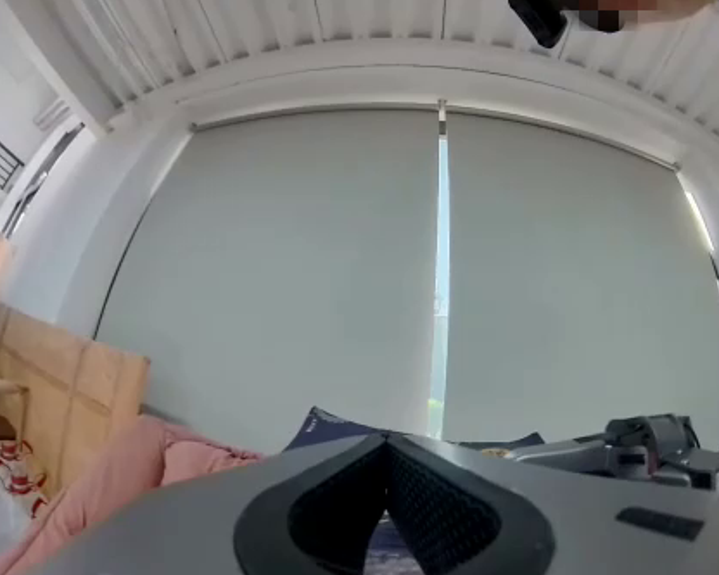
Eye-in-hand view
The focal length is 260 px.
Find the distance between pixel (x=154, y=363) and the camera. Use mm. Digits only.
925
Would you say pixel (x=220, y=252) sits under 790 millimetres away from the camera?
No.
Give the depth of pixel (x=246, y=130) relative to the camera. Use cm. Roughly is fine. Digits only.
146
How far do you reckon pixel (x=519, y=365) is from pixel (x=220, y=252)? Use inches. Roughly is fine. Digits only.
49
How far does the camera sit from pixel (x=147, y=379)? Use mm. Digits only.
661
